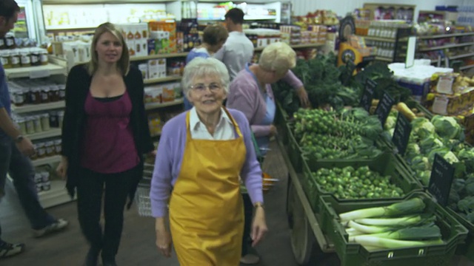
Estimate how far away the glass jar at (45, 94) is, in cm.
373.2
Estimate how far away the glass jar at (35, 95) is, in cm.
368.6
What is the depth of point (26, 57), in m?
3.730
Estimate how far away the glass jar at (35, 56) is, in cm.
379.5
